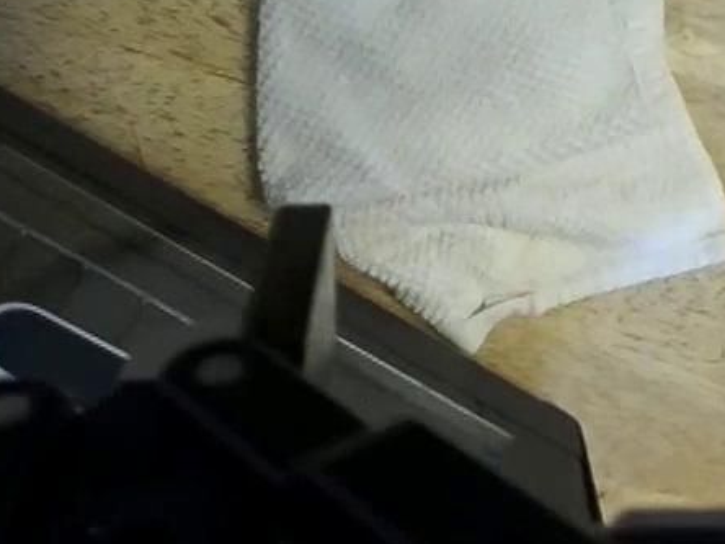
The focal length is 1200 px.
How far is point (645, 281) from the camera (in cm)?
54.2
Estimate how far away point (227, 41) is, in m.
0.494
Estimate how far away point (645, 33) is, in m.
0.498
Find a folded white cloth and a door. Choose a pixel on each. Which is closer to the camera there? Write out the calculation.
Folded white cloth: at (475, 31), depth ≈ 48.6 cm
Door: at (80, 221), depth ≈ 43.3 cm
Comparison: 43.3 < 48.6
Closer: door
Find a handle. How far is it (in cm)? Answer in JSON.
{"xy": [40, 343], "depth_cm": 30.9}
